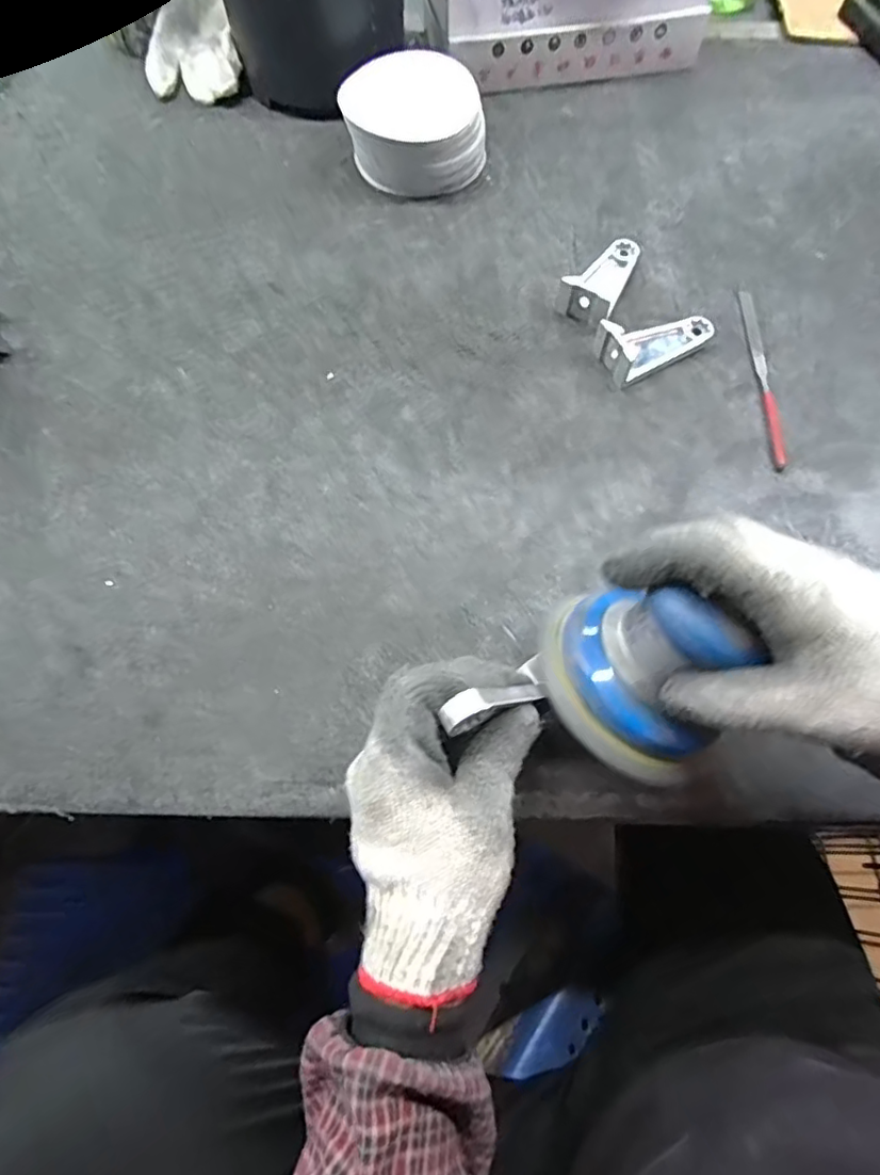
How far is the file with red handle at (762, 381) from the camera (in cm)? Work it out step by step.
Edges: (744, 290), (782, 471)
True size ~ 14.4 cm
Size in pixels = sqrt((782 - 744)**2 + (471 - 290)**2) = 185 px
Focal length ~ 620 px
Depth = focal length * true size / size in pixels = 620 * 14.4 / 185 = 48.3 cm
